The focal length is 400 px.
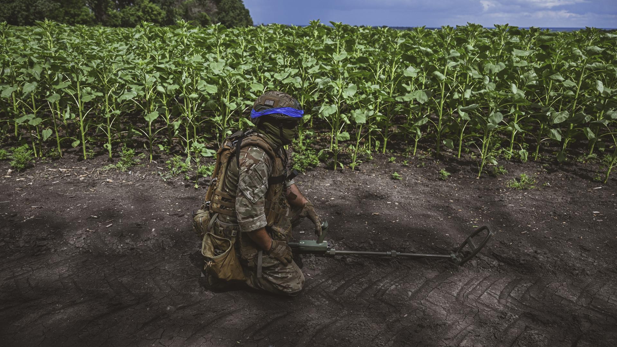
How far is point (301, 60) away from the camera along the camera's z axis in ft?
20.8

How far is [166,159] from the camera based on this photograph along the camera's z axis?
5978 mm

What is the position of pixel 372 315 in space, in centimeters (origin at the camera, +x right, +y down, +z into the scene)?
(48, 106, 295)

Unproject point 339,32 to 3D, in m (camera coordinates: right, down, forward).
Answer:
(0.51, -2.30, 6.45)

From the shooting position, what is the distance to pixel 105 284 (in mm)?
3206

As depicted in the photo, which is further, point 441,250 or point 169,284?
point 441,250

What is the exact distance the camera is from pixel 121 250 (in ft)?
12.3

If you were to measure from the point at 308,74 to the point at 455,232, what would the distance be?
344 centimetres

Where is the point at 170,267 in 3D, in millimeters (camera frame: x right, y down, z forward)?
(-1216, 829, 3483)

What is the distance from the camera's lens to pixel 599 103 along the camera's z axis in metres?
5.50

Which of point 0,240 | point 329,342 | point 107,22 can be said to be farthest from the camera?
point 107,22

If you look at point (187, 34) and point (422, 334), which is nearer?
point (422, 334)

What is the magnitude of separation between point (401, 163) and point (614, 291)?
3.20 metres

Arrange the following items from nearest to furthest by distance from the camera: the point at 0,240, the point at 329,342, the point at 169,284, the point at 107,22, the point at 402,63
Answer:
the point at 329,342
the point at 169,284
the point at 0,240
the point at 402,63
the point at 107,22

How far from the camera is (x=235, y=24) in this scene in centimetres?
6496

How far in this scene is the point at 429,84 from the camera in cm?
606

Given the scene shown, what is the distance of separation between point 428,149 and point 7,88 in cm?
620

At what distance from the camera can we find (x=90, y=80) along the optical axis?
551 centimetres

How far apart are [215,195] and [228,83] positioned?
9.14ft

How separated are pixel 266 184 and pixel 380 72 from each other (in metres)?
4.00

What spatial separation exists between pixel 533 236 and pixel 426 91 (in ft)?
8.01

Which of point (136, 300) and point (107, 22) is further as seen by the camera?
point (107, 22)

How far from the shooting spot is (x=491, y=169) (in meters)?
5.83
